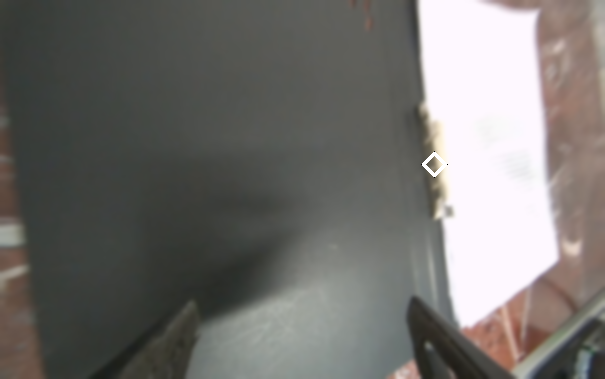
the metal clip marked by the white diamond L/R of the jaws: right
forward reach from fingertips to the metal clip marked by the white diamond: 11 centimetres
